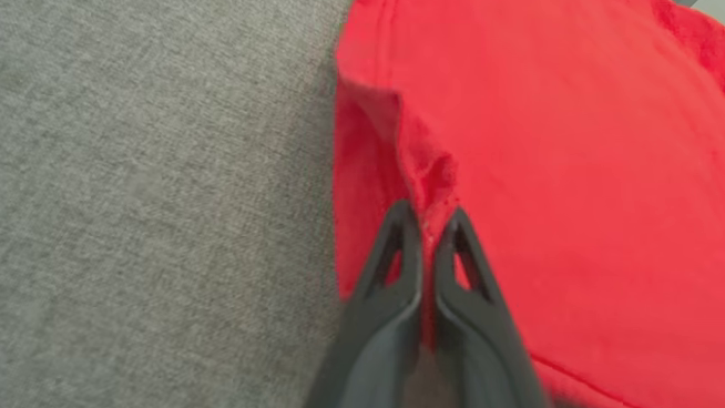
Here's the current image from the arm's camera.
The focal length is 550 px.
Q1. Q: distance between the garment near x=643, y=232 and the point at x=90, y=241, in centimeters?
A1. around 17.0 centimeters

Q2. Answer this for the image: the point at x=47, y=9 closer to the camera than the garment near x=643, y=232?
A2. yes

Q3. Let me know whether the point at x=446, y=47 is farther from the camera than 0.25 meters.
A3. no

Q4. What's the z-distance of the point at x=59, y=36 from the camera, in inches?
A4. around 5.6 inches

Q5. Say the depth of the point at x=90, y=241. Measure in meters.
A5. around 0.121 meters

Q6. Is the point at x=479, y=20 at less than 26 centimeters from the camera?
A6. yes

